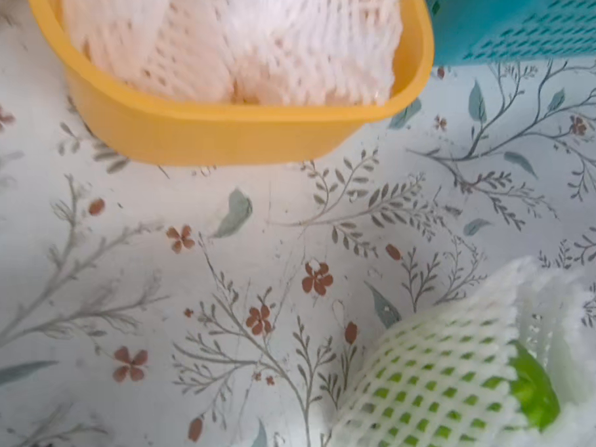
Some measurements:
The depth of the sleeved custard apple at column 440, row 413 is 152 mm.
The photo places the table at column 11, row 279 at a depth of 165 mm.
Of the spot at pixel column 426, row 160 and the spot at pixel column 100, row 230, the camera is farther from the spot at pixel column 426, row 160.
Out of the spot at pixel column 532, row 135 and the spot at pixel column 422, row 384, closest to the camera is the spot at pixel column 422, row 384.
